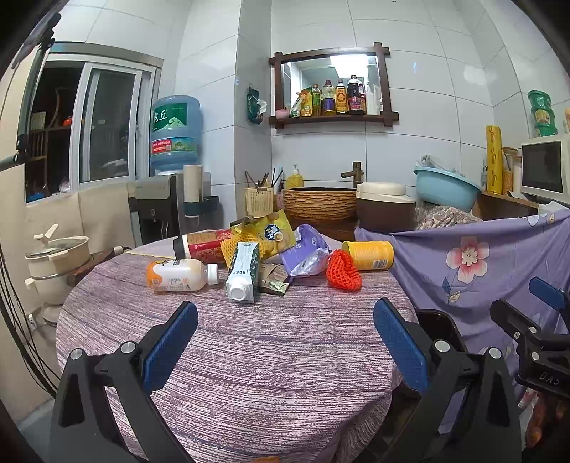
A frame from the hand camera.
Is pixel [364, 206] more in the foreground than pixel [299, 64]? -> yes
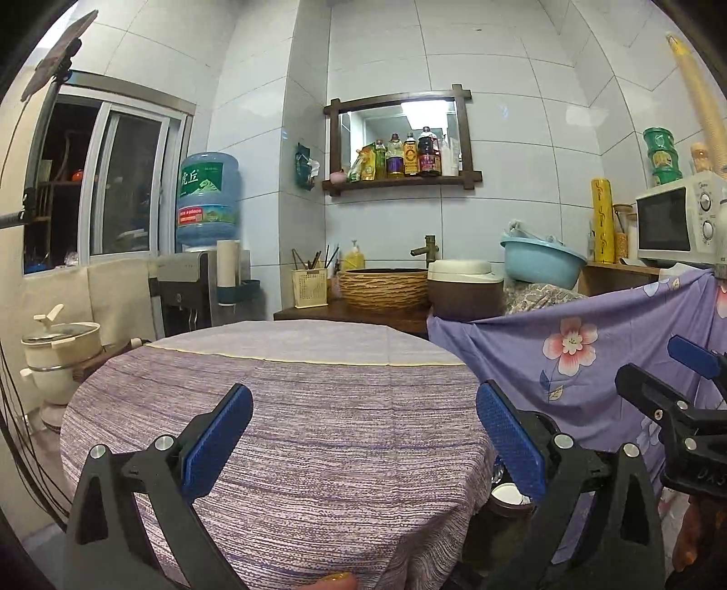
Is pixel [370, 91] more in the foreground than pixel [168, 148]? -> no
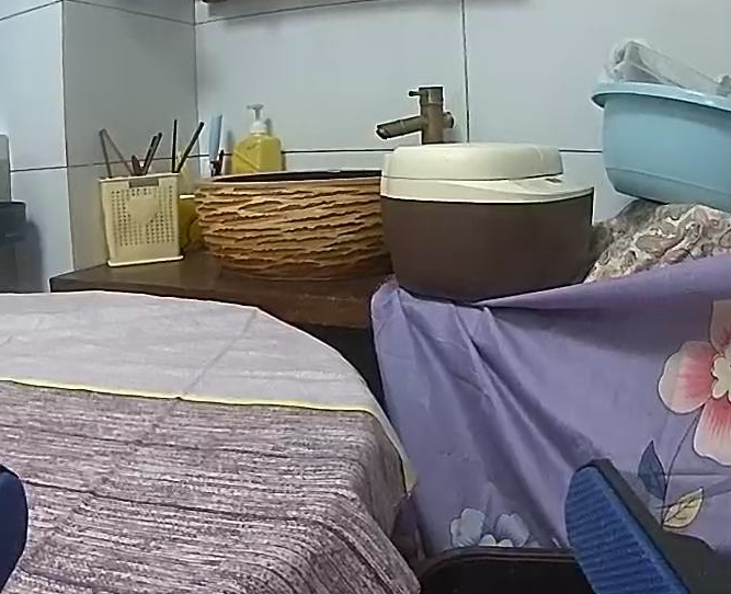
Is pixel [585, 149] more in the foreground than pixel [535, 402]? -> no
